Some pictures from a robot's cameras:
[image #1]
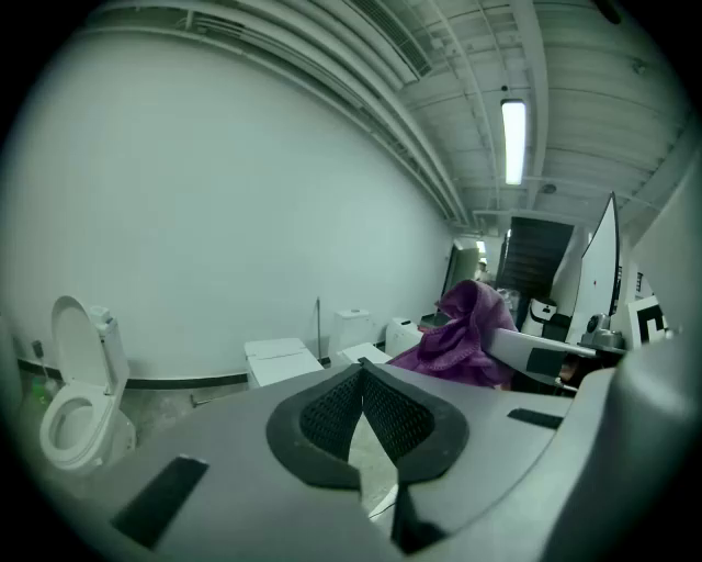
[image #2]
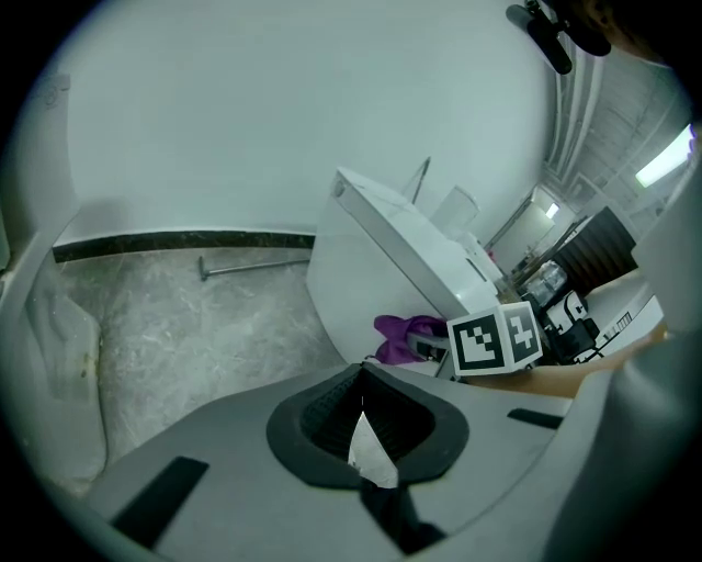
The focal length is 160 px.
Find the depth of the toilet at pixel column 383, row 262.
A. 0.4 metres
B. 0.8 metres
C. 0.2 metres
A. 0.4 metres

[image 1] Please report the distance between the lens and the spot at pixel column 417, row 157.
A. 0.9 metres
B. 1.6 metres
B. 1.6 metres

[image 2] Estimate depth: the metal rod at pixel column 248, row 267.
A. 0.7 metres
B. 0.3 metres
A. 0.7 metres

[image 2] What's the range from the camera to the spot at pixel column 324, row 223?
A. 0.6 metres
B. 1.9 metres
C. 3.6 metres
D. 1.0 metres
A. 0.6 metres

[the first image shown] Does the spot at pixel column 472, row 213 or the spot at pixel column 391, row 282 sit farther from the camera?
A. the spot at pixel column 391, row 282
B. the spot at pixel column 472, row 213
B. the spot at pixel column 472, row 213

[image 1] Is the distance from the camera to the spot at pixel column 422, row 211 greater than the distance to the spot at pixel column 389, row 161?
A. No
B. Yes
B. Yes

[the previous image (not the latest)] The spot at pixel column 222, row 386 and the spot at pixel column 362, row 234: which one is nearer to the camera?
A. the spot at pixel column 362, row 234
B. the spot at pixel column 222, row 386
B. the spot at pixel column 222, row 386

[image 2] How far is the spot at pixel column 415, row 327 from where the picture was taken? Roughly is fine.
0.3 metres

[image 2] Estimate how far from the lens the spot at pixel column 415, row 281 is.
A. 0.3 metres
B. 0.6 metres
A. 0.3 metres

